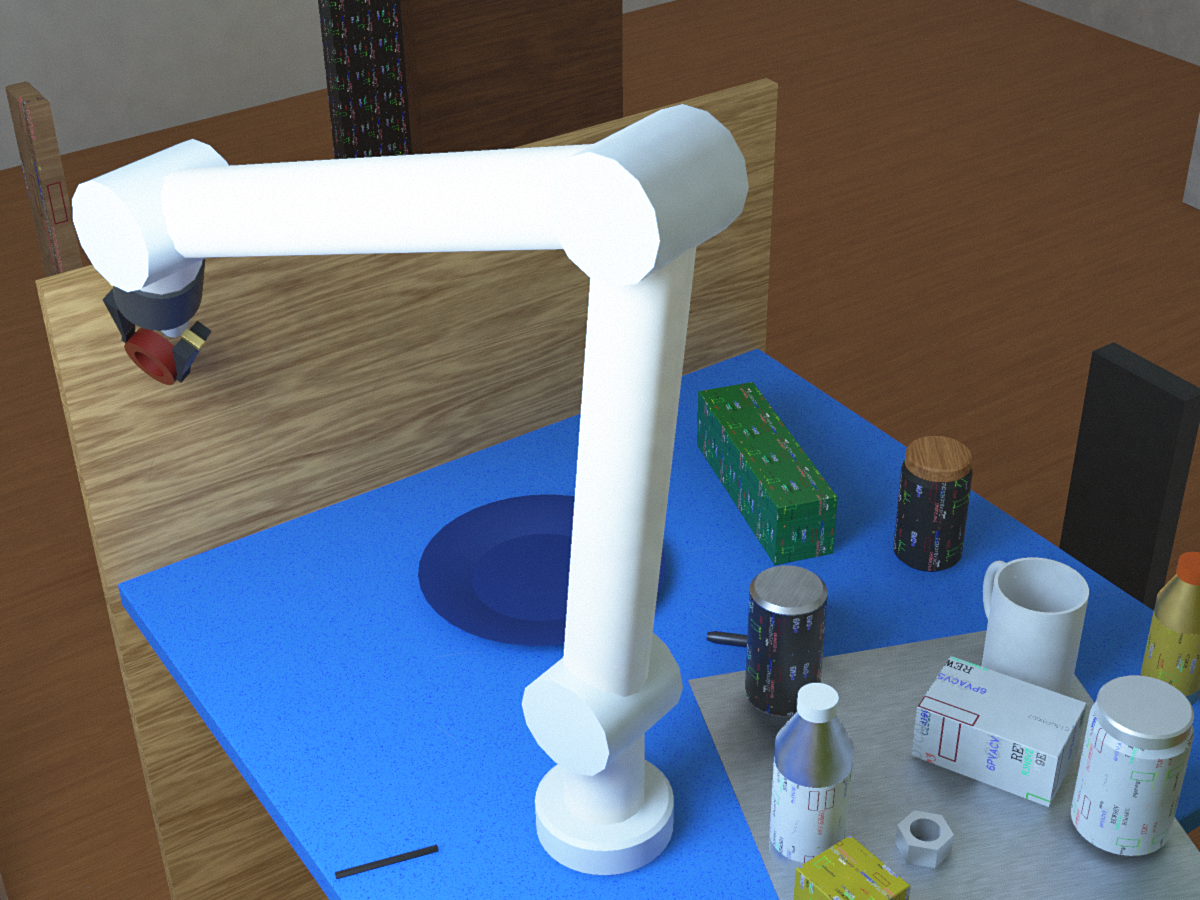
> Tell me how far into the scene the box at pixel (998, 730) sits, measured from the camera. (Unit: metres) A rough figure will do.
1.4 metres.
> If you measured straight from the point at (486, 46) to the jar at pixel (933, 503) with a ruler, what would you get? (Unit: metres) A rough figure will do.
2.2 metres.
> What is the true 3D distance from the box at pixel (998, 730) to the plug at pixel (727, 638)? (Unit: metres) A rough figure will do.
0.3 metres.
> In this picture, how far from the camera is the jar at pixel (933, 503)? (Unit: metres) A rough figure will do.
1.6 metres.
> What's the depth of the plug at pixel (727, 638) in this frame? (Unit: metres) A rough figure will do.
1.6 metres.
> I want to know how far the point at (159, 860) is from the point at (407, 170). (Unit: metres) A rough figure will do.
1.6 metres.
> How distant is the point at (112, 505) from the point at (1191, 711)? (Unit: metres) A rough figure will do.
1.0 metres.
